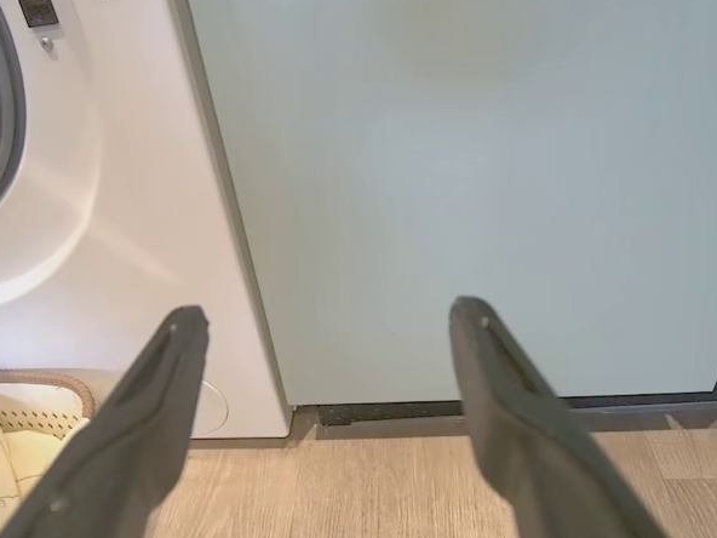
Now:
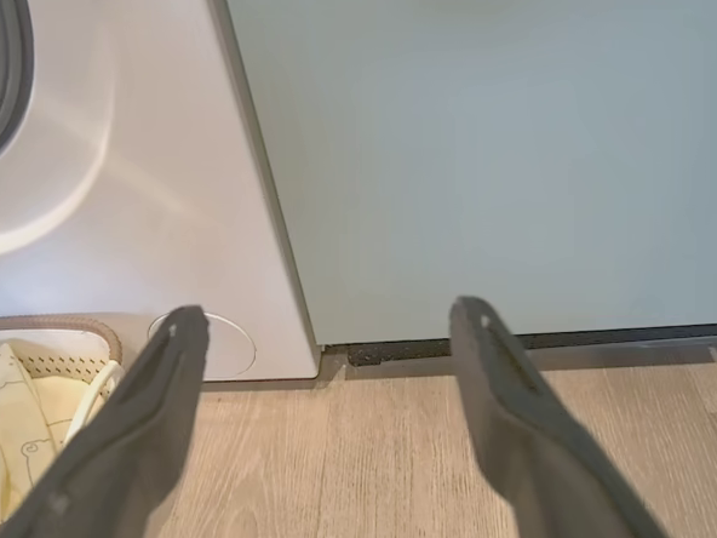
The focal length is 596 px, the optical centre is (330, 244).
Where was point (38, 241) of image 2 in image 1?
[18, 298]
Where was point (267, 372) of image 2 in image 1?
[238, 430]
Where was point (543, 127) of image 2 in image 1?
[502, 208]
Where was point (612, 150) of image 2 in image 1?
[567, 230]
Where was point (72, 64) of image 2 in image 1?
[61, 135]
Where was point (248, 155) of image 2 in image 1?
[226, 224]
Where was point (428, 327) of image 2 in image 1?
[395, 391]
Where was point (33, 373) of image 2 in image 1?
[5, 427]
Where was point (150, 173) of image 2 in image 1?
[131, 238]
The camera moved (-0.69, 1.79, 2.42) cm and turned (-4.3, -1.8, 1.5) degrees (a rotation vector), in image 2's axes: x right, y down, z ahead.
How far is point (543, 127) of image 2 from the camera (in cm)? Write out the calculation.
Same point in image 1: (502, 208)
Lens distortion: small
Corrected for the turn = (502, 208) rotated by (4.3, 1.8, -1.5) degrees = (522, 157)
Parallax in y = 157 - 127 = 30 px
Pixels from centre = 157 - 244 = -87 px
Depth = (focal length * move down - pixels from centre * move ahead) / parallax = (596 * 1.79 - (-87) * 2.42) / 30 = (1066.84 - (-210.54)) / 30 = 1277.38 / 30 = 42.6 cm
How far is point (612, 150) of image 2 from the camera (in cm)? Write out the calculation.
Same point in image 1: (567, 230)
Lens distortion: small
Corrected for the turn = (567, 230) rotated by (4.3, 1.8, -1.5) degrees = (589, 178)
Parallax in y = 178 - 150 = 28 px
Pixels from centre = 178 - 244 = -66 px
Depth = (focal length * move down - pixels from centre * move ahead) / parallax = (596 * 1.79 - (-66) * 2.42) / 28 = (1066.84 - (-159.72)) / 28 = 1226.56 / 28 = 43.8 cm
